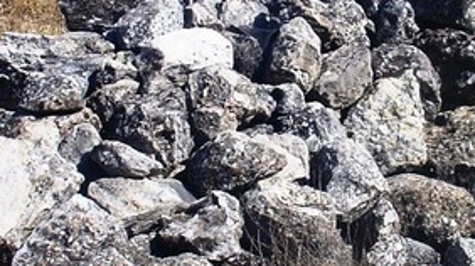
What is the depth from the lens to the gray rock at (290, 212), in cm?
396.1
